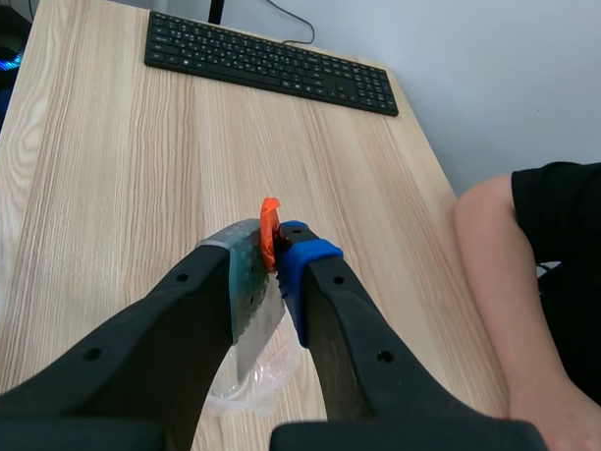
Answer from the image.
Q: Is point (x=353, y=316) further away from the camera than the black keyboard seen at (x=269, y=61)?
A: no
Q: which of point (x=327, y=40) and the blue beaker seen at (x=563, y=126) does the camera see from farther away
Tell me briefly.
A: This photo doesn't show any blue beaker.
